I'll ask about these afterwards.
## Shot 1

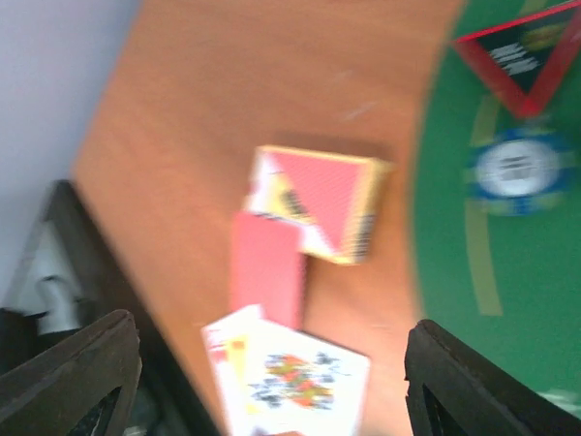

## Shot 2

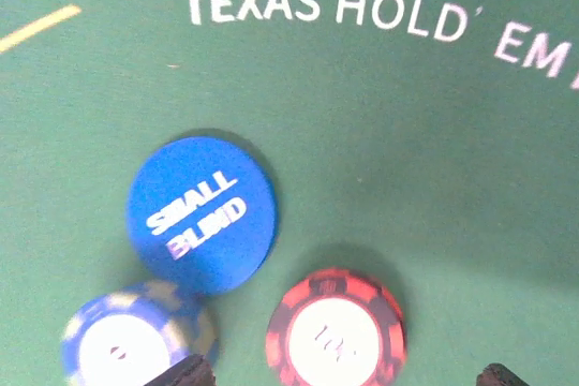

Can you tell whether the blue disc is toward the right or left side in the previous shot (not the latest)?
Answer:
right
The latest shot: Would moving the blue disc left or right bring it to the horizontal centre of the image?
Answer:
right
